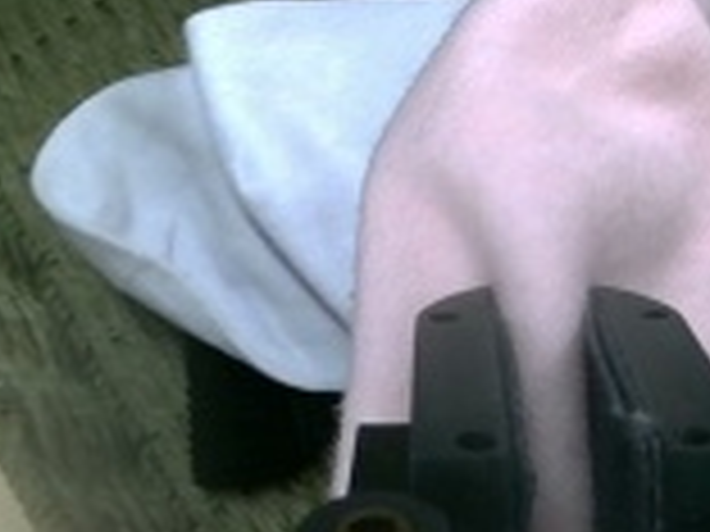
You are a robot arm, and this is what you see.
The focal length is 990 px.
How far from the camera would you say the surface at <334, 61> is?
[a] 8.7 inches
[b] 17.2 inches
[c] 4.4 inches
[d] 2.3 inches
a
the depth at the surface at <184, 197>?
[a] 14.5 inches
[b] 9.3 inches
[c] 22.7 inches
b
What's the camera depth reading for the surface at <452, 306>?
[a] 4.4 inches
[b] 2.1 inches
a
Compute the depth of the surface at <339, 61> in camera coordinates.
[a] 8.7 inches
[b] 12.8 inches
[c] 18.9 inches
a
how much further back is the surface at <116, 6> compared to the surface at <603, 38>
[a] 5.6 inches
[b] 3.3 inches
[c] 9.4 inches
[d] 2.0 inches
a
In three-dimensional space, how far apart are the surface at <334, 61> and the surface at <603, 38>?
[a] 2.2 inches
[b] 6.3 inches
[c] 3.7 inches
c
